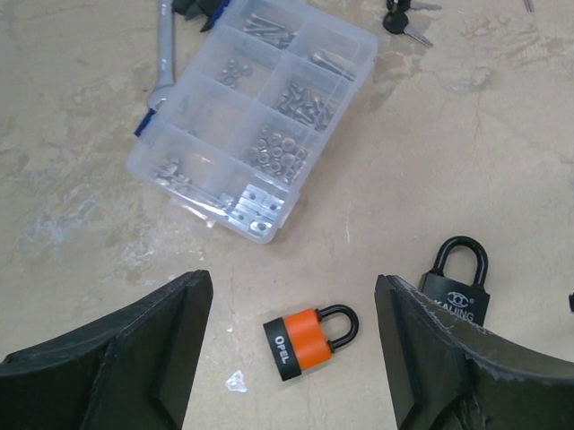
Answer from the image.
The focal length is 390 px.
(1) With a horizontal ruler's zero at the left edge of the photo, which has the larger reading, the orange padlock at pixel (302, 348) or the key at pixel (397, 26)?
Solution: the key
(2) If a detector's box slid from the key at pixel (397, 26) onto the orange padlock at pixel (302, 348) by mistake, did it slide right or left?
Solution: left
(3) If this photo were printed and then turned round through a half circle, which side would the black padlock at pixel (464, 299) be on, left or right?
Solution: left
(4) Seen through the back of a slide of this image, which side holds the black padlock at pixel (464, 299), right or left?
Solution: left
